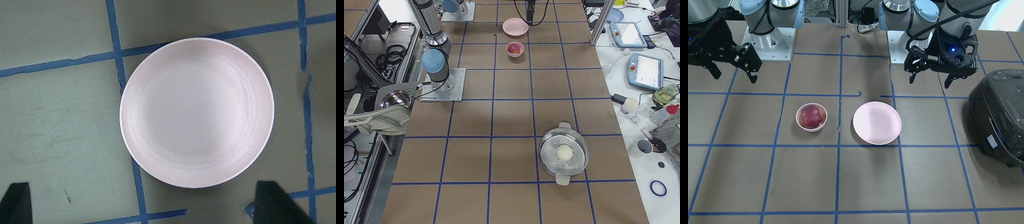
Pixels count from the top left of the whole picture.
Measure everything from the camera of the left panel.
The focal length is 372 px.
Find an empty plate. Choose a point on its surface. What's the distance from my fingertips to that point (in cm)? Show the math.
Where the fingertips would meet: pixel (142, 191), depth ≈ 15.9 cm
Empty plate: pixel (196, 111), depth ≈ 49.8 cm
Ahead = object depth - fingertip depth = 49.8 - 15.9 = 33.9 cm
Right of the fingertips ≈ 9.7 cm
Down from the fingertips ≈ -2.5 cm
Total distance = √(ahead² + right² + down²) = √(33.9² + 9.7² + (-2.5)²) = 35.3 cm
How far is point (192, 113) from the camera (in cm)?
49.8
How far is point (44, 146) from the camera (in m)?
0.515
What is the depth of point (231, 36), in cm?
48.0
